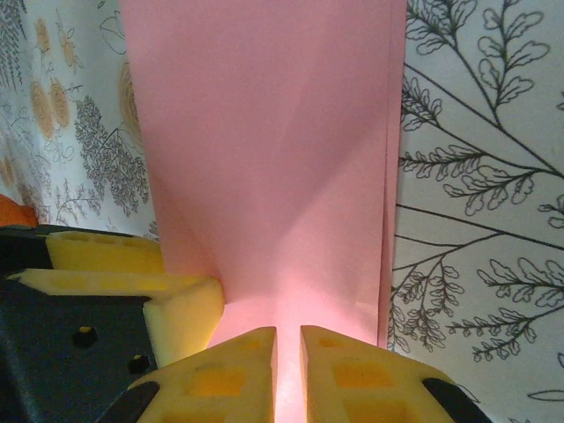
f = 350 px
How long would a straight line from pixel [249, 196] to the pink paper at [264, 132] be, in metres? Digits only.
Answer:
0.022
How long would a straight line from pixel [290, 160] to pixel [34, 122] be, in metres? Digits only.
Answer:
0.257
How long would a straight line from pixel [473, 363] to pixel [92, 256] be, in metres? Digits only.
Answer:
0.138
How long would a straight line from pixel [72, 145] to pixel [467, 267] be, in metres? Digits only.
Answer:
0.234
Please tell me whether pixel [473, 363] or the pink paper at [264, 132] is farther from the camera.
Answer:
pink paper at [264, 132]
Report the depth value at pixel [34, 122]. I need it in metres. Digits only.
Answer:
0.261
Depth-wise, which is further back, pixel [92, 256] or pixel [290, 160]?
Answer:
pixel [92, 256]
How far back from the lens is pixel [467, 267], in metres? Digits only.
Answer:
0.075
